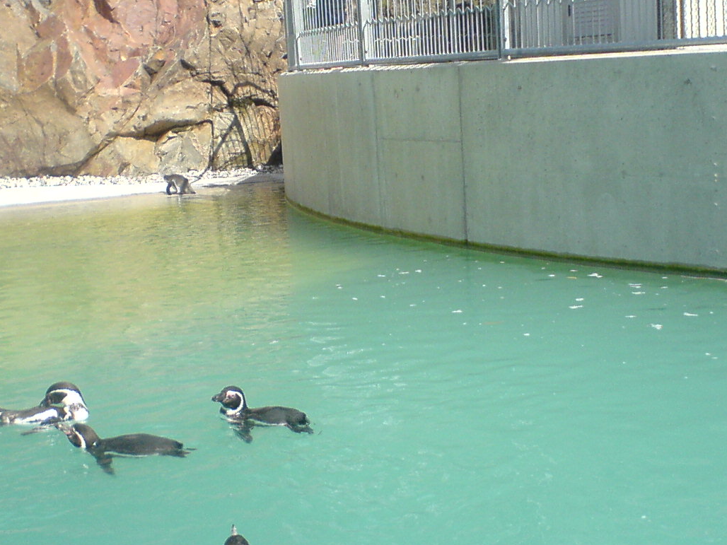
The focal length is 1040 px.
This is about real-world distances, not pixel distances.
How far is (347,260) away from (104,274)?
2.15 metres

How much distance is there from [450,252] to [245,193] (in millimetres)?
6367

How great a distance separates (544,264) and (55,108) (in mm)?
11390

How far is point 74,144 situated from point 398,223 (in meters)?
8.91

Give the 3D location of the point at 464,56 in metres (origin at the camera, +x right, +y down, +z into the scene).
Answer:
(0.90, -1.94, 9.21)

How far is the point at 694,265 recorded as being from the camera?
767 cm

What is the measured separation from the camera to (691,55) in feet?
24.3

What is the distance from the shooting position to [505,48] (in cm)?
882

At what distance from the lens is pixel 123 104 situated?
58.0 ft

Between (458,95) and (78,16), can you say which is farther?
(78,16)

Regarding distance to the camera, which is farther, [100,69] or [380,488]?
[100,69]

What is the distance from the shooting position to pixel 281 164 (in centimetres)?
1820

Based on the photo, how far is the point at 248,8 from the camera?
18243mm

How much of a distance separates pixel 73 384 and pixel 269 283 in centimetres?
276

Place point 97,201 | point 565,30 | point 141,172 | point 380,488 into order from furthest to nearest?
point 141,172
point 97,201
point 565,30
point 380,488

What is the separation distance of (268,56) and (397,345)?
1229 centimetres

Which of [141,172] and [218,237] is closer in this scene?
[218,237]

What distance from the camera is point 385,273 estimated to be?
339 inches

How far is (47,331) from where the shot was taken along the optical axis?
7.42m

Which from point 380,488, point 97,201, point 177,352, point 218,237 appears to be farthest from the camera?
point 97,201

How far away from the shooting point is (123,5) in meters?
18.3

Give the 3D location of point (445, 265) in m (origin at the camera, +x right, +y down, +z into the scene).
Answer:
(0.69, -0.06, 8.78)

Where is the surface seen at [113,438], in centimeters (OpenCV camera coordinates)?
(-116, 77, 492)
